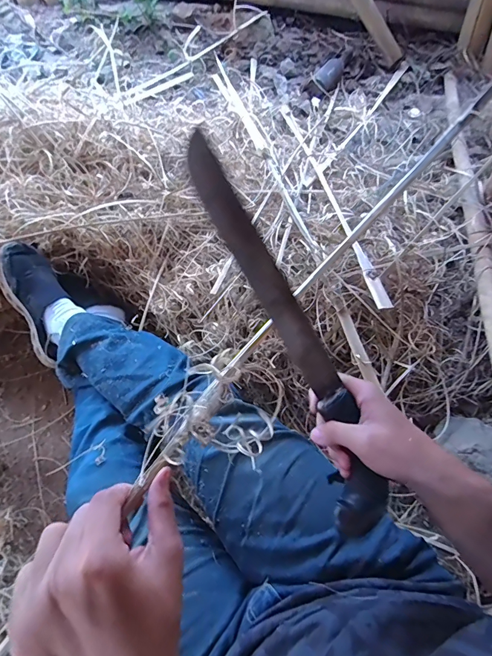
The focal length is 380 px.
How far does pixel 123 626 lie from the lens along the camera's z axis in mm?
206

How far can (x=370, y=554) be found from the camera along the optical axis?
0.428 metres

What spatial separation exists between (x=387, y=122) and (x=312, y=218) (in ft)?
2.447

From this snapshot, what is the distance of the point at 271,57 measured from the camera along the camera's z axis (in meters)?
1.495

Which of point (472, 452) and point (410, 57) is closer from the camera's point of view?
point (472, 452)

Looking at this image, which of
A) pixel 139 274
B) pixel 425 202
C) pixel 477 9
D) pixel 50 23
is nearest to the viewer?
pixel 139 274

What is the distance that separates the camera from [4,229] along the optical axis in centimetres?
76.9

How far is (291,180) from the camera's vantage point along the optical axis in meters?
0.951

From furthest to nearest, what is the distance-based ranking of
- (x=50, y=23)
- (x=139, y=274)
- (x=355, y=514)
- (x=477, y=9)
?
(x=50, y=23)
(x=477, y=9)
(x=139, y=274)
(x=355, y=514)

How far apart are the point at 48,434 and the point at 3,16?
1.815m

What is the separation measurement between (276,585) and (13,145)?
0.977 meters

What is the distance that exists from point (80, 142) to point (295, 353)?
788 millimetres

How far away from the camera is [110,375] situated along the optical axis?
616 mm

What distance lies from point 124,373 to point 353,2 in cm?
160.9

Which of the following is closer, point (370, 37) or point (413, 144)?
point (413, 144)

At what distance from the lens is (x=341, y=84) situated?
4.695 ft

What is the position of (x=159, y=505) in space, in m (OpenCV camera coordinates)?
(-0.060, 0.123, 0.260)

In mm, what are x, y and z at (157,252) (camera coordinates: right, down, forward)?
(-189, -162, 801)

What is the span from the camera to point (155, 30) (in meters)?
1.508

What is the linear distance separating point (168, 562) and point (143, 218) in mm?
704

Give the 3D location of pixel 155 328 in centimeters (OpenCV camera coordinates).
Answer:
(-20.1, 0.2, 83.0)

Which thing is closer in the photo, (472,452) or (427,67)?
(472,452)

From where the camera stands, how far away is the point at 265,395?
2.373 ft
